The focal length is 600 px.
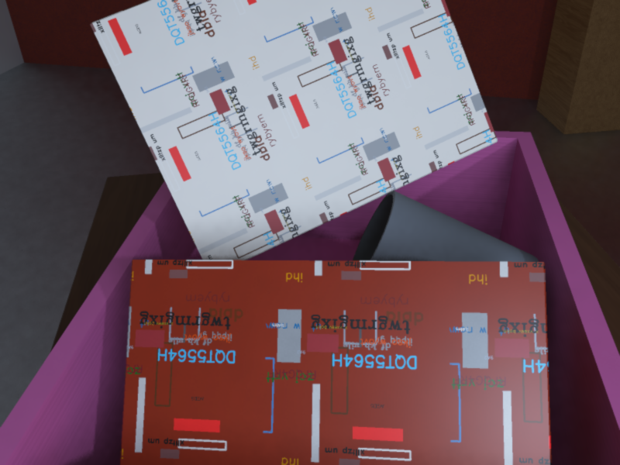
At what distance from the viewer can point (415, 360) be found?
1.003 feet

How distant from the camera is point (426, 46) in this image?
1.353 ft

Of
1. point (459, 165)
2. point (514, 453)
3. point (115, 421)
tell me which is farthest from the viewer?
point (459, 165)

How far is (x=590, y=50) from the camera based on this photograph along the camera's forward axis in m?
2.335

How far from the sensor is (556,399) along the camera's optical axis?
374 millimetres

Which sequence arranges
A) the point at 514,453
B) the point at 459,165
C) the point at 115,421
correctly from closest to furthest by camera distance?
the point at 514,453, the point at 115,421, the point at 459,165

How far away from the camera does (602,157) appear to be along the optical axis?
2355mm

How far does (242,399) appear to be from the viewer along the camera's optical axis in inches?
12.44

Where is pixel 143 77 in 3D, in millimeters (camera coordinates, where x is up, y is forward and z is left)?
(97, 378, 104)

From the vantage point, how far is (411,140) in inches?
16.38

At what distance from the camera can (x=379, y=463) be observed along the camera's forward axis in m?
0.301

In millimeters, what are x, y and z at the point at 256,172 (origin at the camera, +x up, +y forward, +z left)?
(39, 397, 35)

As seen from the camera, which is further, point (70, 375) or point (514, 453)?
point (70, 375)

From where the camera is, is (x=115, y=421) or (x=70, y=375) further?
(x=115, y=421)

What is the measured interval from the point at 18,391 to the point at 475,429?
4.685ft

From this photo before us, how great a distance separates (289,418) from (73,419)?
120 mm

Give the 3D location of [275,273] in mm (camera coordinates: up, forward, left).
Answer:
(-22, 322, 18)

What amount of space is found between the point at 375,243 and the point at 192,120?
16.3 cm

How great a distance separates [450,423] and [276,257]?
31.5 cm

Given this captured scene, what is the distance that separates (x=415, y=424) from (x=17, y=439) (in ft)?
0.622

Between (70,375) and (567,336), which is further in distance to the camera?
(567,336)

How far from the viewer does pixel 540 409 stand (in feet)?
0.964

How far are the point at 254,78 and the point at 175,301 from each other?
0.155 m
